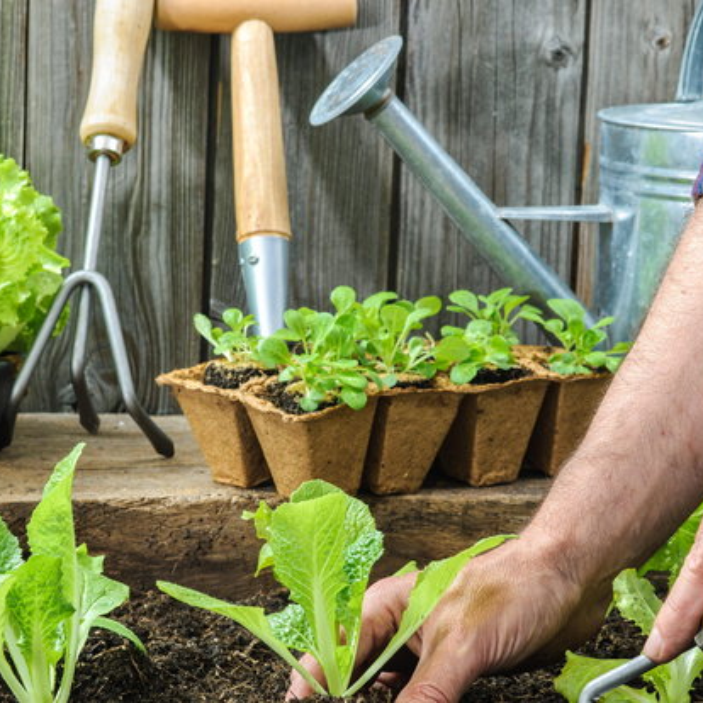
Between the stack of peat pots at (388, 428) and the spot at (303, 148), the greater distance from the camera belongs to the spot at (303, 148).
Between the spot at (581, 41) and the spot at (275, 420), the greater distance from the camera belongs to the spot at (581, 41).
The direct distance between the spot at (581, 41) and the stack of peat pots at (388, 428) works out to 1.5ft.
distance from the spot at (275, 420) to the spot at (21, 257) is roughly 0.8ft
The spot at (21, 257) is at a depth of 4.7ft.
